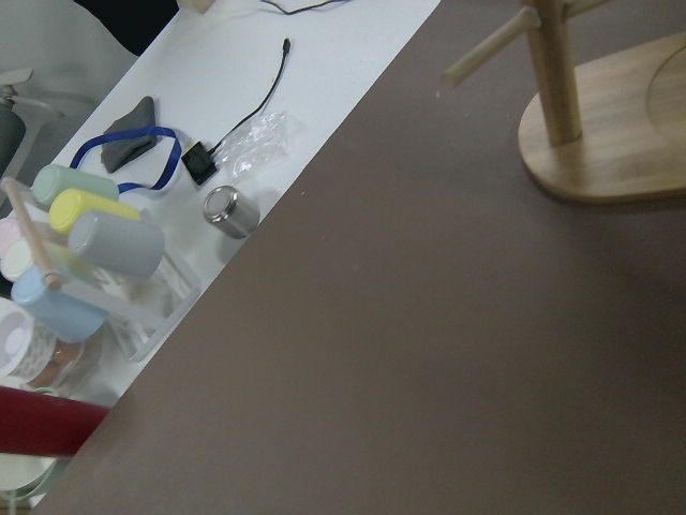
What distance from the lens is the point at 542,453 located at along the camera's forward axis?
1.027 ft

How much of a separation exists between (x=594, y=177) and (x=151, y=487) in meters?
0.44

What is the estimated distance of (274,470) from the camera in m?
0.39

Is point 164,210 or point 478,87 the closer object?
point 478,87

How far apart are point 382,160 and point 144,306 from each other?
1.322 ft

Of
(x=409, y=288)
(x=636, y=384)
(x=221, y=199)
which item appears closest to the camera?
(x=636, y=384)

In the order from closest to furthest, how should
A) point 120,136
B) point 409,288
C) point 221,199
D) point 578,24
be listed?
point 409,288
point 578,24
point 221,199
point 120,136

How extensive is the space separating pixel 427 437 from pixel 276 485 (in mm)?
127

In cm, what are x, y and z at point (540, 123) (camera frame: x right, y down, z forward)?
(15.9, -11.0, 40.3)

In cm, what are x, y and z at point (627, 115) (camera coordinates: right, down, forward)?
(21.3, -10.9, 37.3)

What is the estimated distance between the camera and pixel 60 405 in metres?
0.52

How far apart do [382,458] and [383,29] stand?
0.59 m

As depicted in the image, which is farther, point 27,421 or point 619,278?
point 27,421

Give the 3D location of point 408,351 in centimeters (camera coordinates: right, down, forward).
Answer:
(5.0, 6.9, 38.1)

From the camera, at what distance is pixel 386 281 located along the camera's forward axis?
0.42m

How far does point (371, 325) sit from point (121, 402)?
27.5 centimetres

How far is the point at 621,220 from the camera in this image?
0.35 meters

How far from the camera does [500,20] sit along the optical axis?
47.9 cm

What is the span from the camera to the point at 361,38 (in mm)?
724

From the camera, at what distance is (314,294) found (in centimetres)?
44.4

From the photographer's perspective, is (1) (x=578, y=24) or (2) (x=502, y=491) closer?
(2) (x=502, y=491)

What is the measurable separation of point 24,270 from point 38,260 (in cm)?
5.7

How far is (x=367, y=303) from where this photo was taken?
1.363 ft
